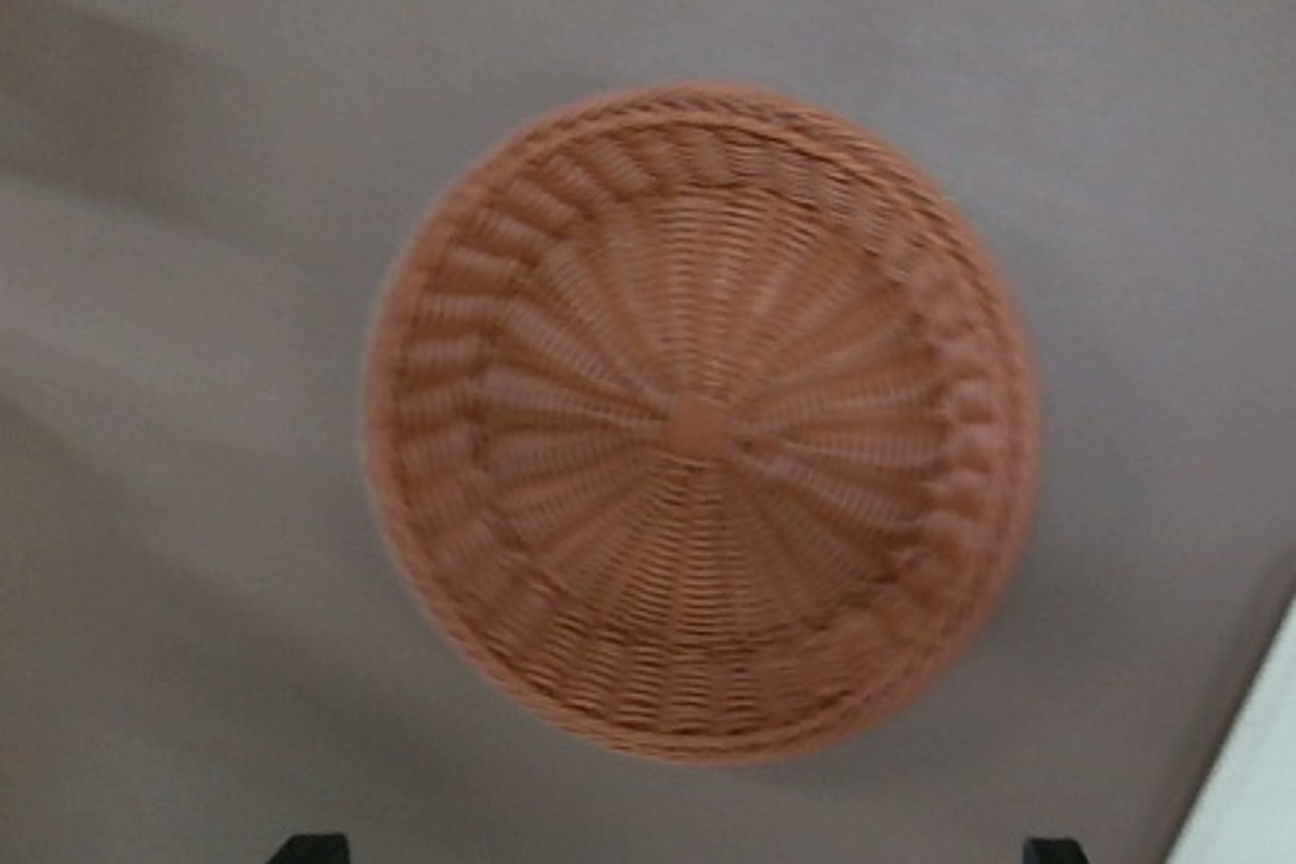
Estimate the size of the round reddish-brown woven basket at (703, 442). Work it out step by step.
Real size: about 29.2 cm
Edges: (702, 86), (702, 759)
Apparent size = 759 - 86 = 673 px
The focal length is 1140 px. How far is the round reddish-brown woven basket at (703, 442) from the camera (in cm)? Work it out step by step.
Depth = focal length * real size / apparent size = 1140 * 29.2 / 673 = 49.5 cm
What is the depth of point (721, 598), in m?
0.54
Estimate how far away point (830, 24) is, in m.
0.50
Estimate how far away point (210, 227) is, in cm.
55.5
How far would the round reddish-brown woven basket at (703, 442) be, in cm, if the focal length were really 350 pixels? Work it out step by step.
Depth = focal length * real size / apparent size = 350 * 29.2 / 673 = 15.2 cm
